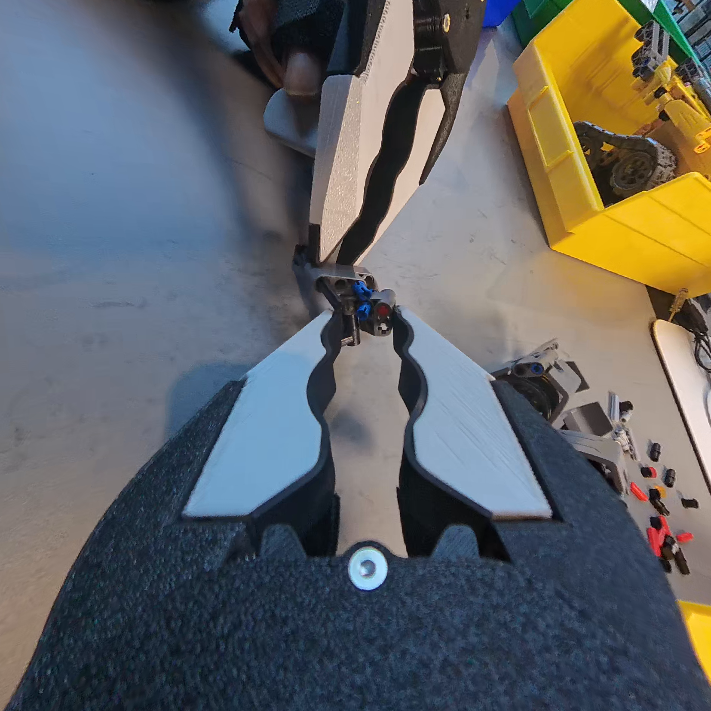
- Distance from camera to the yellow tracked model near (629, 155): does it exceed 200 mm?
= Yes.
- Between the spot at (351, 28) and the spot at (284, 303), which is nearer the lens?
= spot at (351, 28)
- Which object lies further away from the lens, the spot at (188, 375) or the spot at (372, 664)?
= spot at (188, 375)
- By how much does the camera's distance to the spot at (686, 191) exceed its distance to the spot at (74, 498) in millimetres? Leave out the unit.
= 107
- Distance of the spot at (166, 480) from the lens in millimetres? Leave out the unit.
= 71
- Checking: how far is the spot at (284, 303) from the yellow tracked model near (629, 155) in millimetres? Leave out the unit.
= 339
